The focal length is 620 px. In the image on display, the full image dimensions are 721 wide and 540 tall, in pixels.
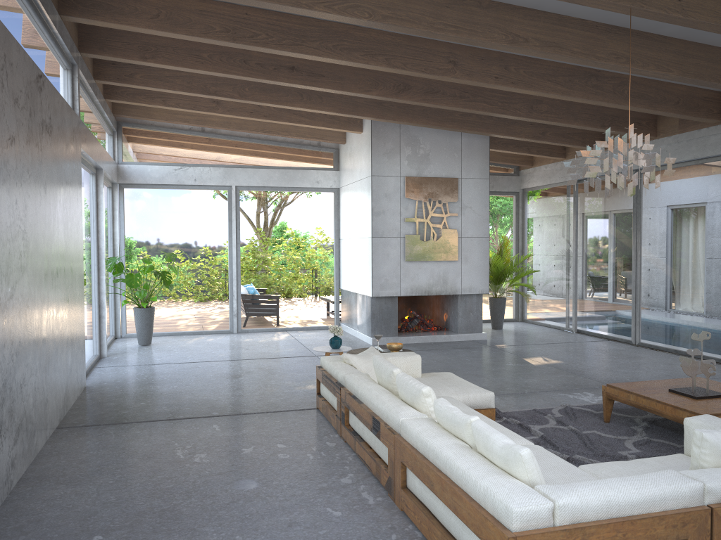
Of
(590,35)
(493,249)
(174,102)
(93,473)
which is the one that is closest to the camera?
(93,473)

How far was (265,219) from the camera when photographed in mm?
11518

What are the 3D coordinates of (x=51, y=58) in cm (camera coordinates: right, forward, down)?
(-292, 590, -200)

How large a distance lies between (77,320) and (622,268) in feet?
26.4

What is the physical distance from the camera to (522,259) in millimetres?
11525

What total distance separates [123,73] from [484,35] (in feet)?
16.2

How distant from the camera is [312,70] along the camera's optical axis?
25.2 feet

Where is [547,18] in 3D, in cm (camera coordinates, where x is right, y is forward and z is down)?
(177, 592, -239)

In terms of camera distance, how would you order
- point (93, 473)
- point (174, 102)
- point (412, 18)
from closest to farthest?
1. point (93, 473)
2. point (412, 18)
3. point (174, 102)

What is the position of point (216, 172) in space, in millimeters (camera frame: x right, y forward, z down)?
(-2581, 11191, -1748)

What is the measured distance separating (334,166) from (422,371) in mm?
5279

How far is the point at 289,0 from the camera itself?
5.26 meters

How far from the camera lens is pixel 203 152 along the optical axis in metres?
11.2

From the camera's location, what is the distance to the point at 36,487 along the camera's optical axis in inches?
160

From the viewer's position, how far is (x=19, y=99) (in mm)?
4363

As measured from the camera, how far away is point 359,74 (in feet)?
25.8

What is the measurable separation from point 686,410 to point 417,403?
213 centimetres

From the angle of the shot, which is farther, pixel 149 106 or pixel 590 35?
pixel 149 106

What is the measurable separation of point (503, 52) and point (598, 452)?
4.55 metres

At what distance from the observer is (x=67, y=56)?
6491 mm

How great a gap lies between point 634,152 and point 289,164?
25.8 ft

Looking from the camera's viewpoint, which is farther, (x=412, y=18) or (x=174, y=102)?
(x=174, y=102)
